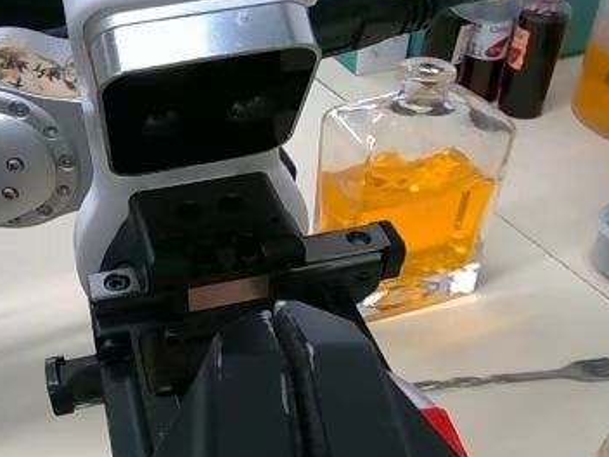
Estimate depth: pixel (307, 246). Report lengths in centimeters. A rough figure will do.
The camera is 16 centimeters from pixel (307, 246).
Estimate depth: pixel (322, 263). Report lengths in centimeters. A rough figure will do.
The camera is 16 centimeters from pixel (322, 263).
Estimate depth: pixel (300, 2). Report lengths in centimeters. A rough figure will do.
The camera is 13 centimeters from pixel (300, 2).
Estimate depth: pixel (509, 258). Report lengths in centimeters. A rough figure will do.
The camera is 47 centimeters from pixel (509, 258).
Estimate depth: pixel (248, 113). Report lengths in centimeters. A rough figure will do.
The camera is 14 centimeters from pixel (248, 113).
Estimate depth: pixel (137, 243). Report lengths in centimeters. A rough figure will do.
The camera is 15 centimeters from pixel (137, 243).
